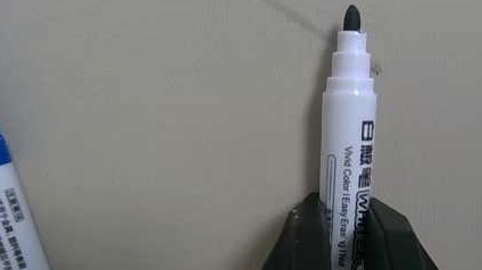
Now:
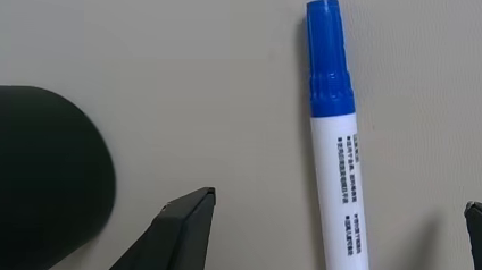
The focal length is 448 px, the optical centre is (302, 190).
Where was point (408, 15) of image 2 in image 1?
[52, 45]
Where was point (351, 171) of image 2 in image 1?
[10, 234]
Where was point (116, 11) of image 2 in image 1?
out of view
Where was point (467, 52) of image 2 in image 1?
[130, 84]
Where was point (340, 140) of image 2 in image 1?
out of view
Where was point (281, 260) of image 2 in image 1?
out of view
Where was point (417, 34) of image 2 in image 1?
[68, 67]
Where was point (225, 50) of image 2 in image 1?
out of view
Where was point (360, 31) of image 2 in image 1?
out of view
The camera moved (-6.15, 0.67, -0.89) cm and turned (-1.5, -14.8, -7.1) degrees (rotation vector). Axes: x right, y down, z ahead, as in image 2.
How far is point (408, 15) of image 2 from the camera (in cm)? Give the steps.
Match in image 1: (52, 45)
Lens distortion: small
With the camera's turn undone = (52, 45) rotated by (1.5, 14.8, 7.1) degrees = (204, 26)
Parallax in x = 204 - 408 = -204 px
Pixels from centre = 204 - 302 = -98 px
Depth = (focal length × move right - pixels from centre × move ahead) / parallax = (448 × (-6.15) - (-98) × (-0.89)) / (-204) = (-2755.2 - 87.22) / (-204) = -2842.42 / (-204) = 13.9 cm
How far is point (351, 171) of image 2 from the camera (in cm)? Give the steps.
Match in image 1: (10, 234)
Lens distortion: small
With the camera's turn undone = (10, 234) rotated by (1.5, 14.8, 7.1) degrees = (152, 192)
Parallax in x = 152 - 351 = -199 px
Pixels from centre = 152 - 302 = -150 px
Depth = (focal length × move right - pixels from centre × move ahead) / parallax = (448 × (-6.15) - (-150) × (-0.89)) / (-199) = (-2755.2 - 133.5) / (-199) = -2888.7 / (-199) = 14.5 cm
